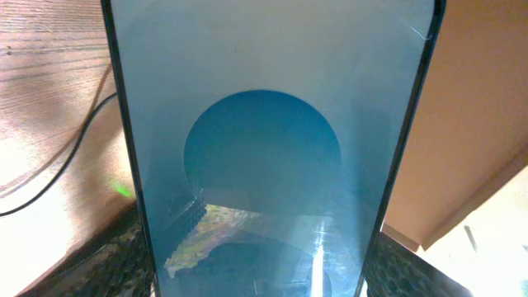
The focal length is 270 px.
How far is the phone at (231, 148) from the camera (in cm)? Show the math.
Real size ≈ 7.8 cm
Endpoints: (128, 148), (403, 148)
Size in pixels = 403 - 128 = 275 px
Distance = focal length * real size / size in pixels = 270 * 7.8 / 275 = 7.7 cm
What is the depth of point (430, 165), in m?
0.80
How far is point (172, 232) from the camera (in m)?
0.09
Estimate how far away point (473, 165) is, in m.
0.76
